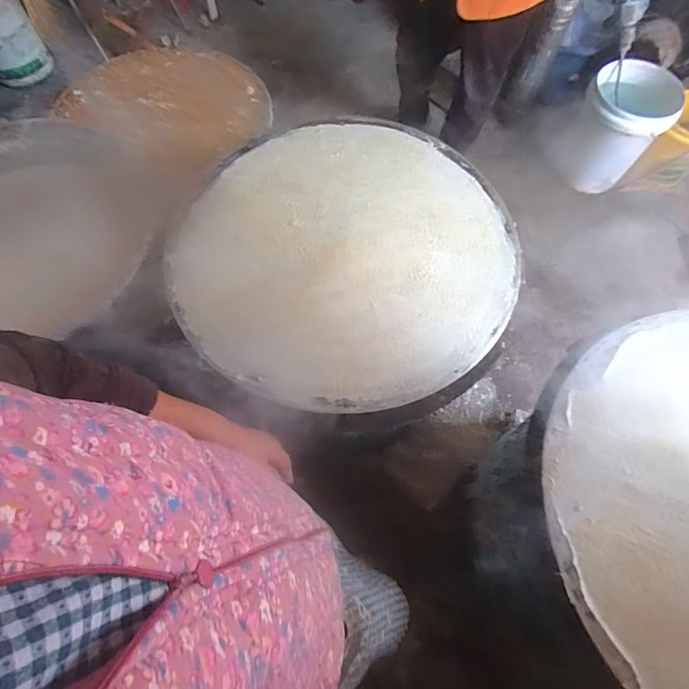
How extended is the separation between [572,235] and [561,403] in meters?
1.695

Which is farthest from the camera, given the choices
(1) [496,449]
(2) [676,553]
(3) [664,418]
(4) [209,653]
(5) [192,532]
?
(1) [496,449]

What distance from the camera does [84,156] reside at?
908mm

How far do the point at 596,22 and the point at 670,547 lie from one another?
2.200m

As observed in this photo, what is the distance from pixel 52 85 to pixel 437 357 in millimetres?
2355

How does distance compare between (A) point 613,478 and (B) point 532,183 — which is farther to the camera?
(B) point 532,183

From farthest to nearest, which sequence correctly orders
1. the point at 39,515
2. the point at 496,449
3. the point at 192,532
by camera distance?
the point at 496,449 > the point at 192,532 > the point at 39,515

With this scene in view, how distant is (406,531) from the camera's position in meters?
1.187

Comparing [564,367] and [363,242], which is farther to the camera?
[363,242]

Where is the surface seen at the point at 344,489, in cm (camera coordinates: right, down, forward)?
(-0.1, 41.7, 119.6)

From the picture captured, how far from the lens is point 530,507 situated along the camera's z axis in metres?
1.122

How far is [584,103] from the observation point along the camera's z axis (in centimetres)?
161.2

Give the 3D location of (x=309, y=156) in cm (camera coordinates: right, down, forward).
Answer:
(-7.0, -37.3, 82.9)

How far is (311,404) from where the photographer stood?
64.0cm

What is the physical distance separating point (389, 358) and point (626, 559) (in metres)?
0.413

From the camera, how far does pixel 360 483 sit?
3.909 ft

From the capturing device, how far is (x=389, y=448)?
3.949 ft

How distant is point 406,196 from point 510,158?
132.9cm

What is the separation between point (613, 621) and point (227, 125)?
1311mm

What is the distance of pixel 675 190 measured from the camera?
1751mm

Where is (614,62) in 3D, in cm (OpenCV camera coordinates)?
(99.7, -103.9, 154.1)

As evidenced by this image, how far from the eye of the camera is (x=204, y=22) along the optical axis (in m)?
2.113

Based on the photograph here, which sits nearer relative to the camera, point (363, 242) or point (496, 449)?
point (363, 242)
